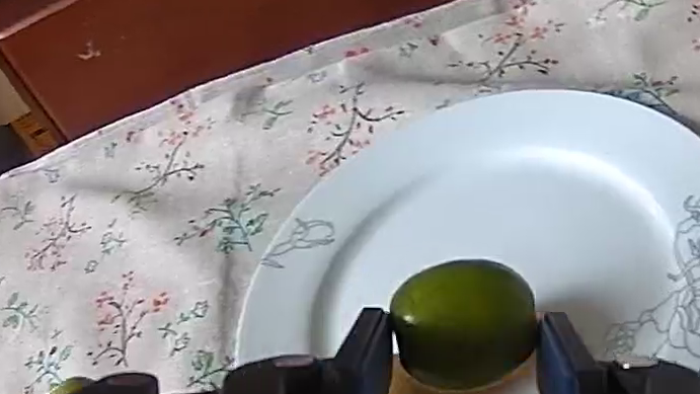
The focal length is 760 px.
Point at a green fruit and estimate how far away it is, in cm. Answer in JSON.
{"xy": [462, 321], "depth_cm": 13.8}
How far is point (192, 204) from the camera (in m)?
0.379
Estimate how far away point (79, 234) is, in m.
0.403
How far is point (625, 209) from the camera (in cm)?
28.9
